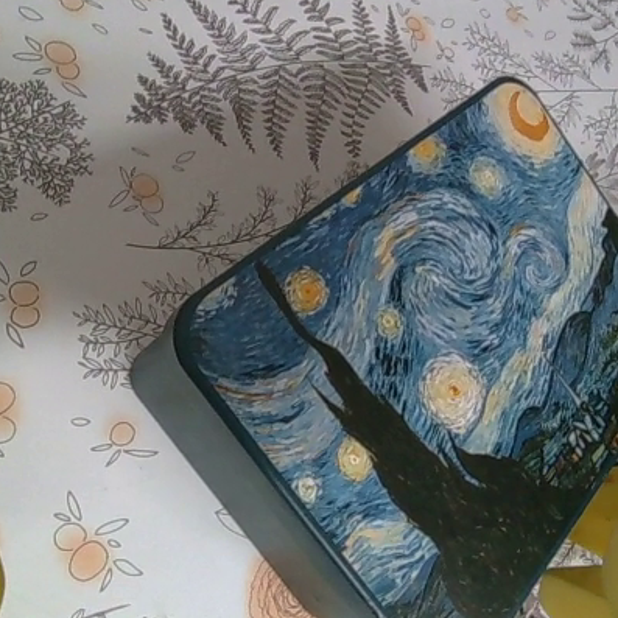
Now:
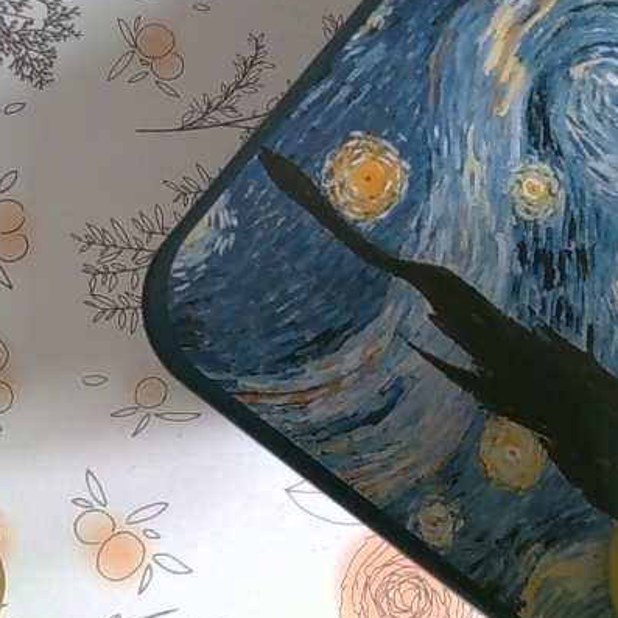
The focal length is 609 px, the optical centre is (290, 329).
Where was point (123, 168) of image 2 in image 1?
[115, 270]
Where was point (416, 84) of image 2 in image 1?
[340, 252]
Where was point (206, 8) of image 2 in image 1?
[181, 169]
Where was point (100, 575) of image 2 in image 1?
[71, 576]
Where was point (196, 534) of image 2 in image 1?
[148, 544]
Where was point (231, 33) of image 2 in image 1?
[196, 188]
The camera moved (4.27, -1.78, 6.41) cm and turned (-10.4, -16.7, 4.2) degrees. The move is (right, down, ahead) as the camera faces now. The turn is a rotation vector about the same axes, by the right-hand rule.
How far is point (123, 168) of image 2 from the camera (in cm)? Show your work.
In image 1: (115, 270)
Lens distortion: small
Without the rotation = (115, 270) rotated by (10.4, 16.7, -4.2) degrees = (287, 166)
Shift in x = 287 - 123 = 164 px
Pixels from centre = 287 - 290 = -3 px
Depth = (focal length * move right - pixels from centre * move ahead) / shift = (609 * 4.27 - (-3) * 6.41) / 164 = (2600.43 - (-19.23)) / 164 = 2619.66 / 164 = 16.0 cm
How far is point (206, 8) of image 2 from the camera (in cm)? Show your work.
In image 1: (181, 169)
Lens distortion: small
Without the rotation = (181, 169) rotated by (10.4, 16.7, -4.2) degrees = (343, 48)
Shift in x = 343 - 206 = 137 px
Pixels from centre = 343 - 290 = 53 px
Depth = (focal length * move right - pixels from centre * move ahead) / shift = (609 * 4.27 - 53 * 6.41) / 137 = (2600.43 - 339.73) / 137 = 2260.7 / 137 = 16.5 cm
